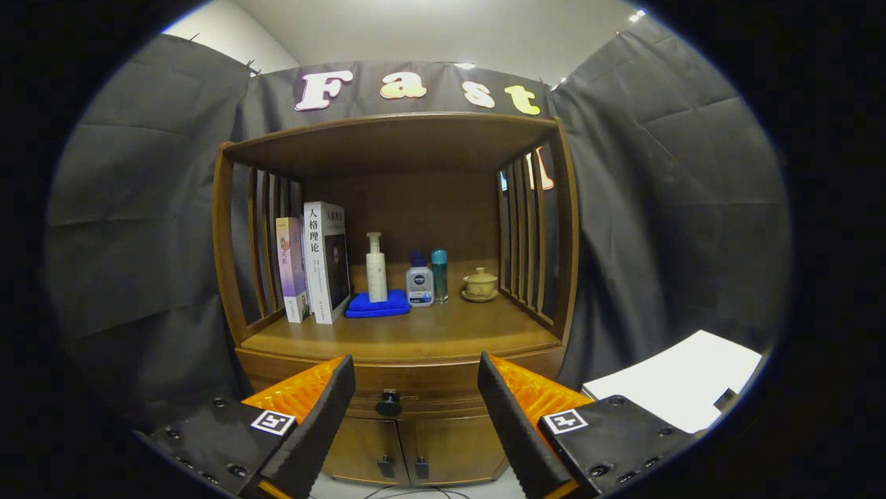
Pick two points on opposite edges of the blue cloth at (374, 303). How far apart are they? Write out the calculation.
Physical size ≈ 12.3 cm
Edge pixels: (349, 306), (407, 301)
Size in the image = √((407 − 349)² + (306 − 301)²) = 58 px
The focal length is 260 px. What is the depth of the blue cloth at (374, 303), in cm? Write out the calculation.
Depth = focal length × physical size ÷ size in the image = 260 × 12.3 ÷ 58 = 55.1 cm
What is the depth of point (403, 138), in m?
0.390
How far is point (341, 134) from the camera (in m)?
0.349
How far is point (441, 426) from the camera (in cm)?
32.7
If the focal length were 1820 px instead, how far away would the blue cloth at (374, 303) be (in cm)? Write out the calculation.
Depth = focal length × physical size ÷ size in the image = 1820 × 12.3 ÷ 58 = 386.0 cm
